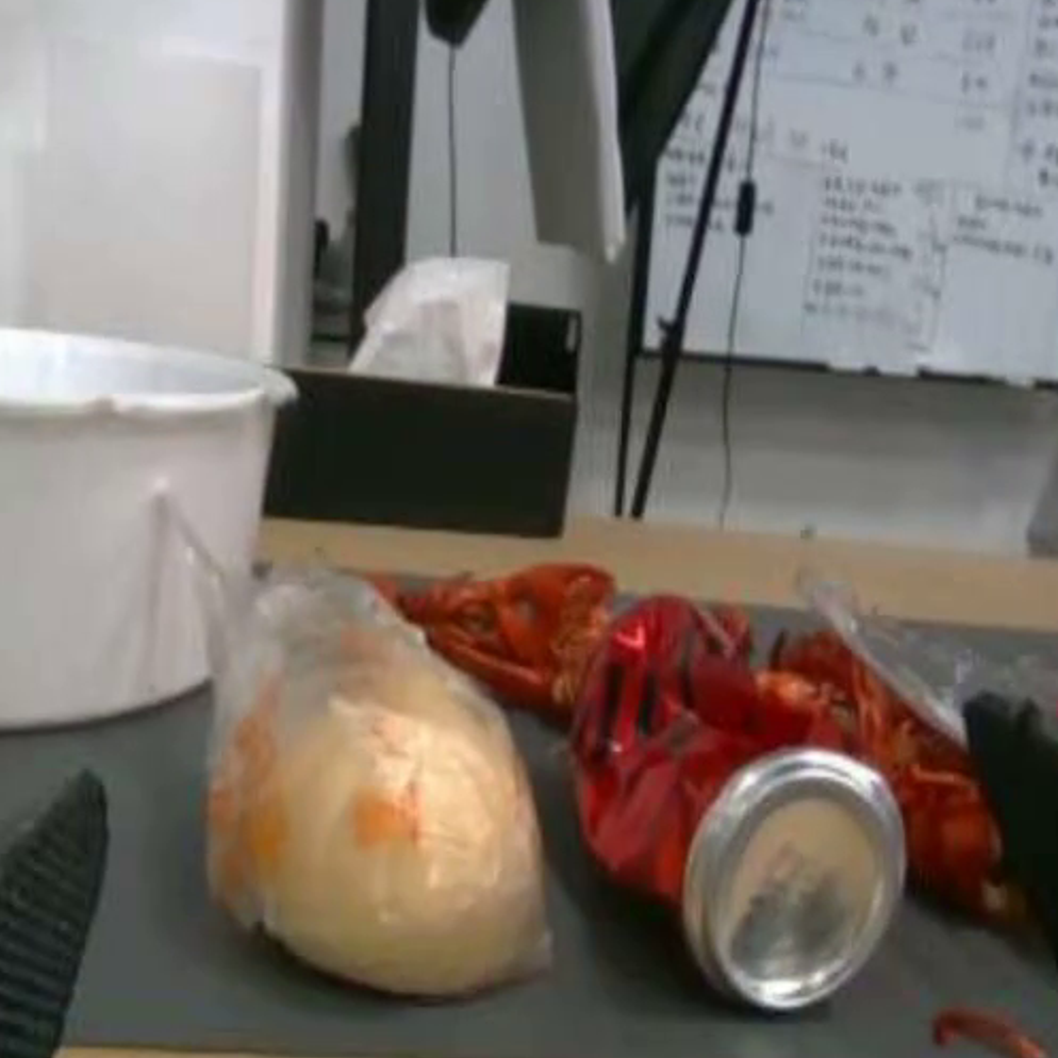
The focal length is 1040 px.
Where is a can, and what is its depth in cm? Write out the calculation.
Position in the image: (741, 839)
Edge pixels: (695, 830), (889, 927)
Size in pixels = sqrt((889 - 695)^2 + (927 - 830)^2) = 217 px
Real size: about 5.0 cm
Depth = focal length * real size / size in pixels = 1040 * 5.0 / 217 = 24.0 cm
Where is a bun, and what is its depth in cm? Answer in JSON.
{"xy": [379, 818], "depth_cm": 22.6}
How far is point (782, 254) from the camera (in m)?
2.536
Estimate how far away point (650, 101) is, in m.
1.330
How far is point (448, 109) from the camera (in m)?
2.559
